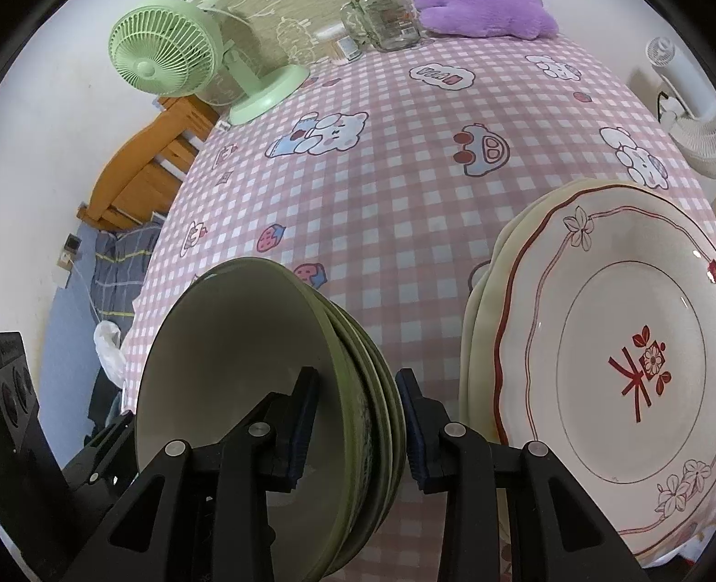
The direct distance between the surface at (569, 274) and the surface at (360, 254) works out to 5.3 inches.
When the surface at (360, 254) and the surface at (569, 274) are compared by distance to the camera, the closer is the surface at (569, 274).
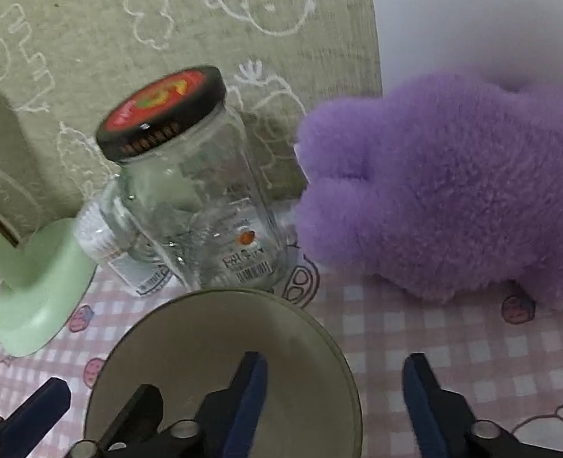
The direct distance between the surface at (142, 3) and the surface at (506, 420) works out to 13.4 inches.
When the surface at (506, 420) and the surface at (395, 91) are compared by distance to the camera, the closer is the surface at (506, 420).
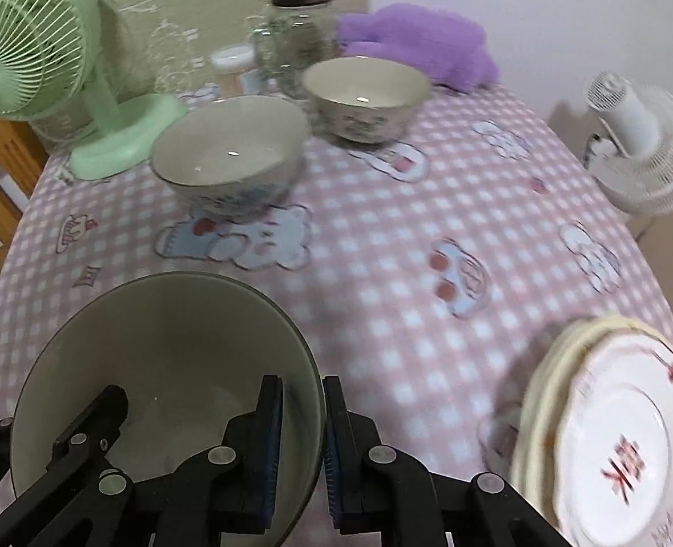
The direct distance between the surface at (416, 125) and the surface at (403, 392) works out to 11.7 inches.
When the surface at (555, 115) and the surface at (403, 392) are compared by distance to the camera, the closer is the surface at (403, 392).
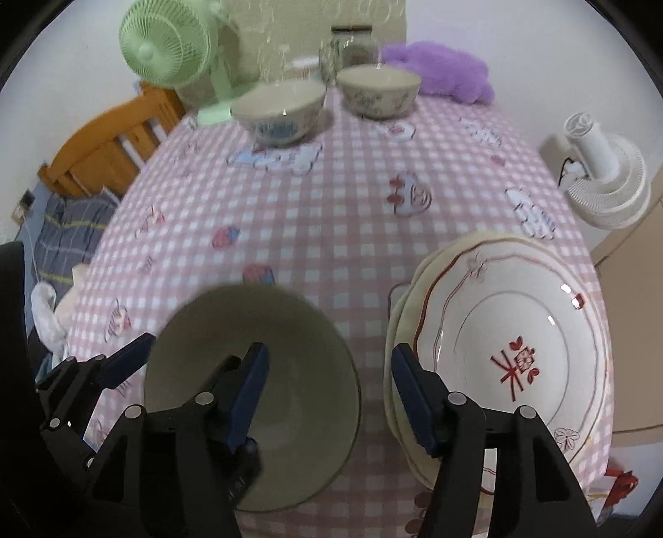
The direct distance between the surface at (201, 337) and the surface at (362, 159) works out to 10.1 inches.
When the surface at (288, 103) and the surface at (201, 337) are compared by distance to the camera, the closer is the surface at (201, 337).
